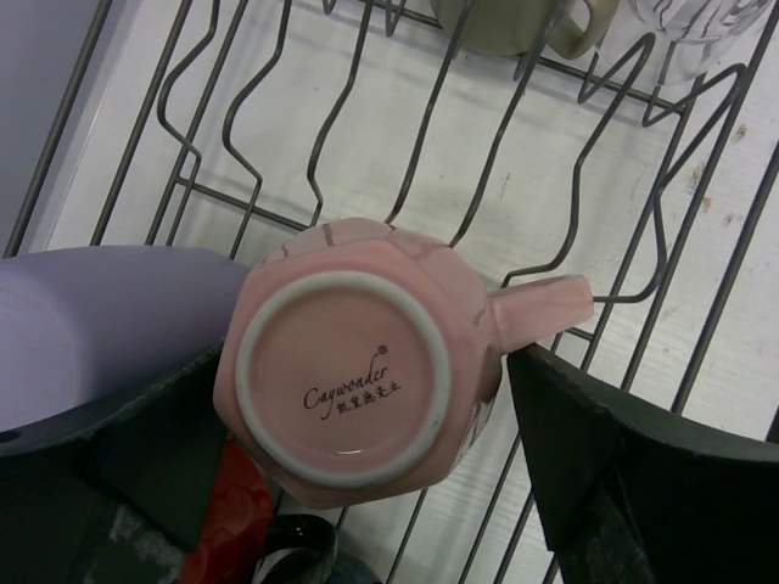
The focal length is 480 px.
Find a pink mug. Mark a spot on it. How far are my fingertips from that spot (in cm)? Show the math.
Where the fingertips would meet: pixel (370, 374), depth ≈ 14.8 cm
Pink mug: pixel (358, 377), depth ≈ 10.6 cm
Forward = object depth - fingertip depth = 10.6 - 14.8 = -4.2 cm
Right of the fingertips ≈ 0.0 cm
Down from the fingertips ≈ -0.6 cm
Distance = √(forward² + right² + down²) = √((-4.2)² + 0.0² + (-0.6)²) = 4.2 cm
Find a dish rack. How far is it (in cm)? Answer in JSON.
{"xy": [280, 116], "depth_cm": 24.1}
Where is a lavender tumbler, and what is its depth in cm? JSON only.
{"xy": [99, 319], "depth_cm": 11.7}
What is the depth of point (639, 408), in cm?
9.0
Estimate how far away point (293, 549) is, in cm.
18.6
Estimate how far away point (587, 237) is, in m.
0.232
